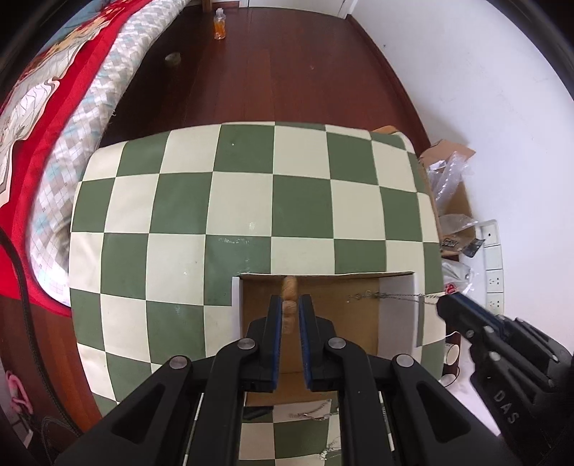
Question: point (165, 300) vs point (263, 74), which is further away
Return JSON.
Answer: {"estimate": "point (263, 74)"}

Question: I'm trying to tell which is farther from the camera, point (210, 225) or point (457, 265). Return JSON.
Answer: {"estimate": "point (457, 265)"}

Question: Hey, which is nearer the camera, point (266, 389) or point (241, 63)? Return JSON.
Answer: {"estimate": "point (266, 389)"}

